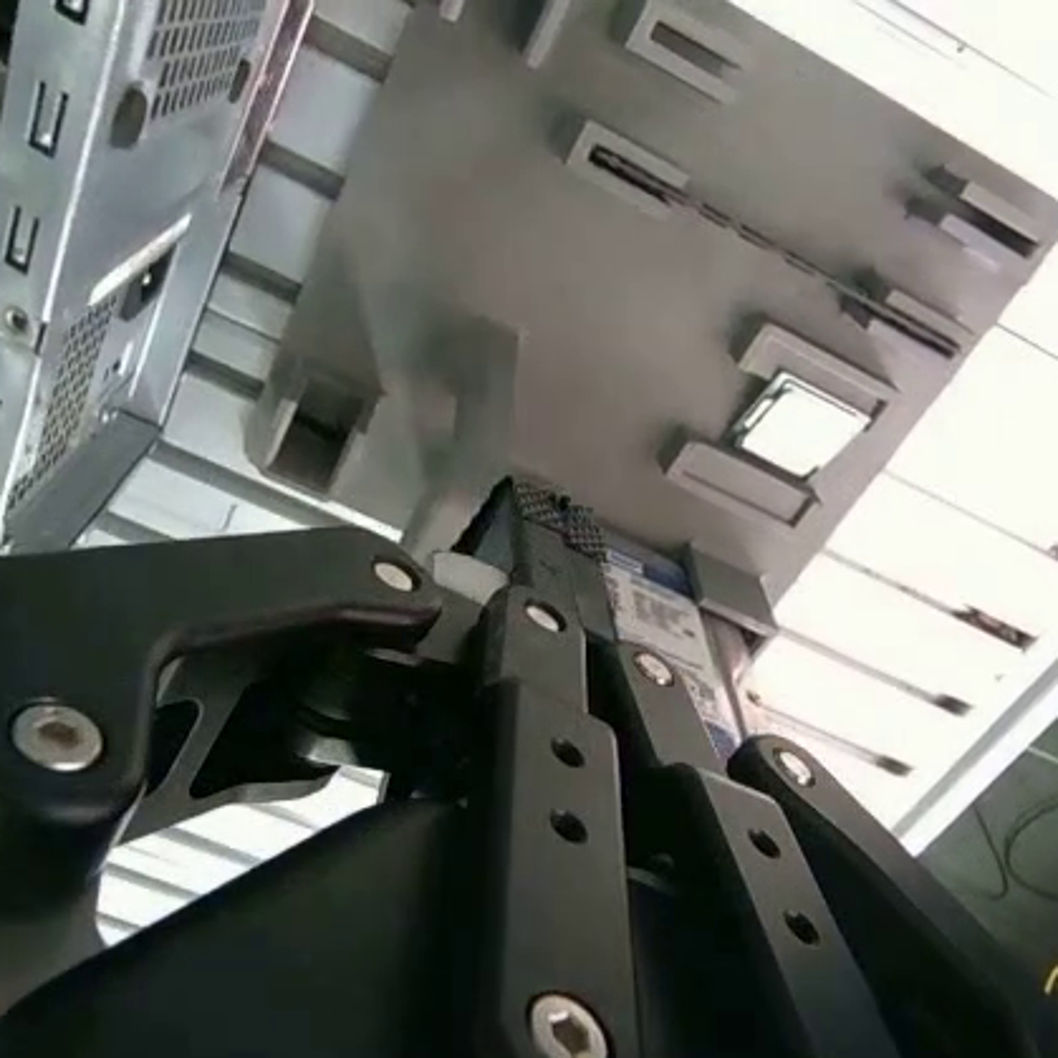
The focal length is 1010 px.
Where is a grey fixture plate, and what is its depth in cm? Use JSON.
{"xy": [463, 225], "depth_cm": 33.2}
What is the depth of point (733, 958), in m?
0.081
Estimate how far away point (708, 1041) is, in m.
0.077
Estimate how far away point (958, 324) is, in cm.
32.4
